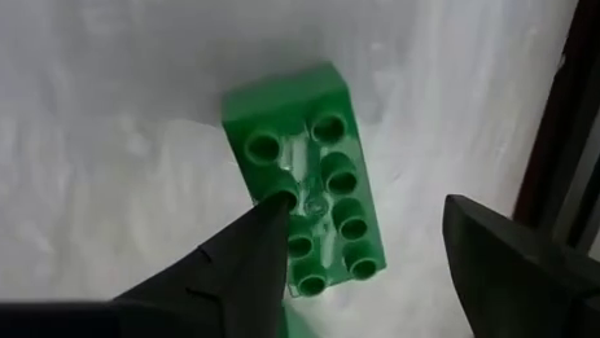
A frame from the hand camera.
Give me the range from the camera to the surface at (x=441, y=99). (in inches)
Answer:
about 4.8 inches
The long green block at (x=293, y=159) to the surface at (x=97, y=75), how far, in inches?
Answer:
about 2.1 inches
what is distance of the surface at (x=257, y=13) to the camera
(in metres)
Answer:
about 0.104 metres
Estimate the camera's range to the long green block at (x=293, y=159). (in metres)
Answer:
about 0.106 metres
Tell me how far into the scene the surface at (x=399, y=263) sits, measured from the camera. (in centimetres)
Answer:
about 15.4 centimetres
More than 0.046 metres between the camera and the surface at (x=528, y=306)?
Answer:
yes
